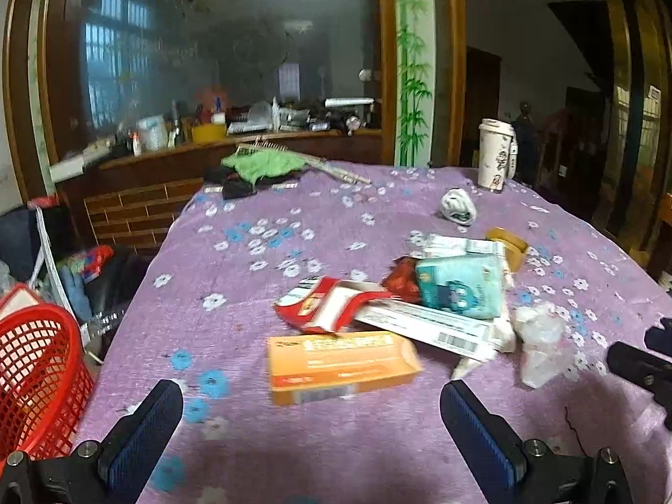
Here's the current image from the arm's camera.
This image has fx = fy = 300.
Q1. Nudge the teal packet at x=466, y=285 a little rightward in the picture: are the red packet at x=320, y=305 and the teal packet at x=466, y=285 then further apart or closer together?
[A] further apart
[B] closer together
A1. [A] further apart

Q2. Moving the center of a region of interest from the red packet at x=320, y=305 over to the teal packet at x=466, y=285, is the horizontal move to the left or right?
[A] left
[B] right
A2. [B] right

